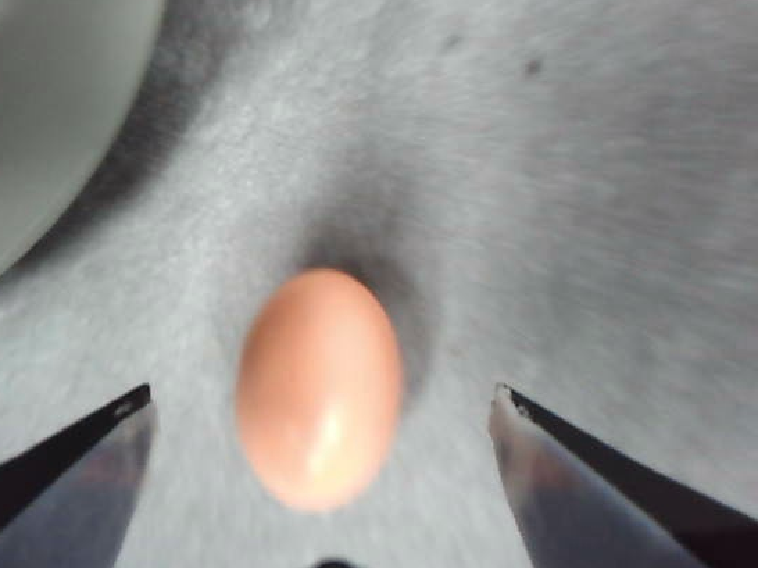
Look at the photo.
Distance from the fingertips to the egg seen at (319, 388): 19 mm.
